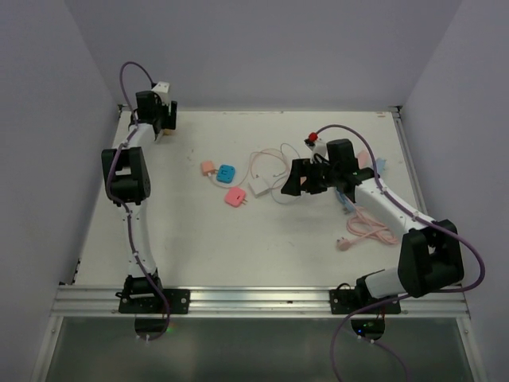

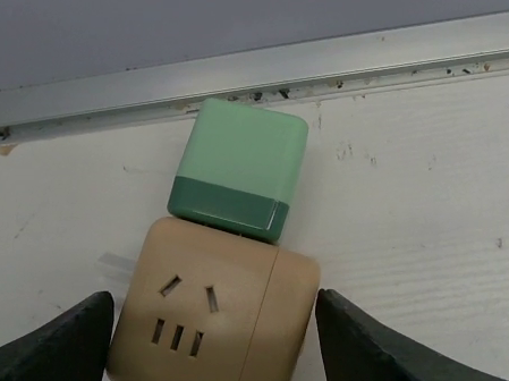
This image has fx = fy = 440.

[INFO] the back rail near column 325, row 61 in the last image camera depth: 21 cm.
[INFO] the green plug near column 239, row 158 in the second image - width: 4 cm.
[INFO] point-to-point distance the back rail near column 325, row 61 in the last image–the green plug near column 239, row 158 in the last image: 9 cm.
